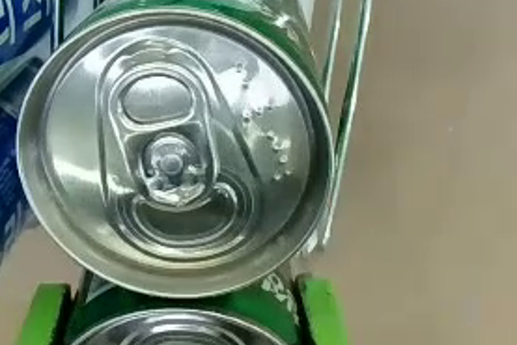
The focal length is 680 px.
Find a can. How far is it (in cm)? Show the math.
Location: (187, 189)
Edges: (19, 158), (319, 88)
Size in pixels = sqrt((319 - 19)^2 + (158 - 88)^2) = 308 px
True size: about 4.9 cm
Distance from the camera = focal length * true size / size in pixels = 680 * 4.9 / 308 = 10.8 cm
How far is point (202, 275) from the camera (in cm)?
11.4
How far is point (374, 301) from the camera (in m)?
0.28
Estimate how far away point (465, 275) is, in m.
0.27
